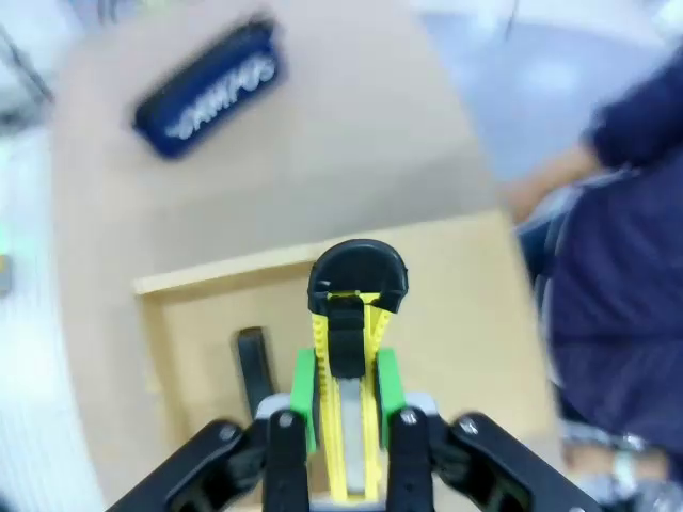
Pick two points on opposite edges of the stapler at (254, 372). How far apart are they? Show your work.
True size ≈ 3.0 cm
Opposite edges: (240, 375), (270, 369)
Size in pixels = √((270 - 240)² + (375 - 369)²) = 31 px
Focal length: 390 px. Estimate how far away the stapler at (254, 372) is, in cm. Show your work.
Depth = focal length · true size / size in pixels = 390 · 3.0 / 31 = 37.7 cm
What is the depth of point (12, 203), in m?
0.519
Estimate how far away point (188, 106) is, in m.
0.382
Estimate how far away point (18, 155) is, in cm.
53.9
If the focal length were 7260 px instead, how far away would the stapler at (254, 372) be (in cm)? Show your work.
Depth = focal length · true size / size in pixels = 7260 · 3.0 / 31 = 702.6 cm
